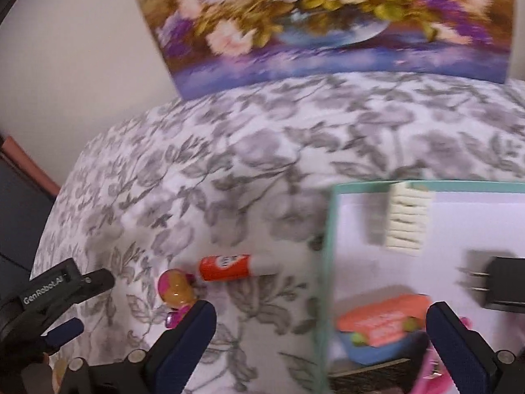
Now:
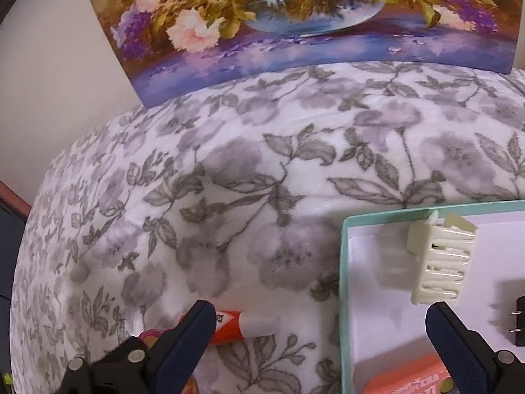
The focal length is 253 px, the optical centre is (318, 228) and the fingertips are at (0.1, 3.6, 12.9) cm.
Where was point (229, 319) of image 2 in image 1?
[241, 258]
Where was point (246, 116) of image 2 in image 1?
[271, 112]
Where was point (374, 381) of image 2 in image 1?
[348, 312]
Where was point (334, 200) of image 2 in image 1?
[333, 177]
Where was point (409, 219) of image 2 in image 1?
[388, 190]
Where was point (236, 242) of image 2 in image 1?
[254, 206]
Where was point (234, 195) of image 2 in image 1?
[256, 172]
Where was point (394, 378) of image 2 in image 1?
[365, 311]
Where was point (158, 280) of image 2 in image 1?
[186, 235]
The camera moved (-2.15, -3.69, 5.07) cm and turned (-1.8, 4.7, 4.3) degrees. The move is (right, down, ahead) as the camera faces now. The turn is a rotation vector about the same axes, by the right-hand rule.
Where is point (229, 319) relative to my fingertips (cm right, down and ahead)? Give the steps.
Match in image 1: (241, 258)
Lens distortion: too large to triangulate
Estimated depth ≈ 15.7 cm
Right of the camera ≈ -6.0 cm
Down from the camera ≈ 6.2 cm
Offset = (right, down, depth) − fingertips = (-6.0, 6.2, 15.7) − (0.1, 3.6, 12.9) = (-6.1, 2.6, 2.8) cm
Would the fingertips close on that exact spot? no
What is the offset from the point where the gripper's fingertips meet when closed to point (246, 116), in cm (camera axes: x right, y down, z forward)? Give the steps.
Match in image 1: (271, 112)
Lens distortion: too large to triangulate
Estimated depth ≈ 26.0 cm
Right of the camera ≈ -8.2 cm
Down from the camera ≈ -12.7 cm
Offset = (right, down, depth) − fingertips = (-8.2, -12.7, 26.0) − (0.1, 3.6, 12.9) = (-8.3, -16.3, 13.1) cm
Would the fingertips close on that exact spot? no
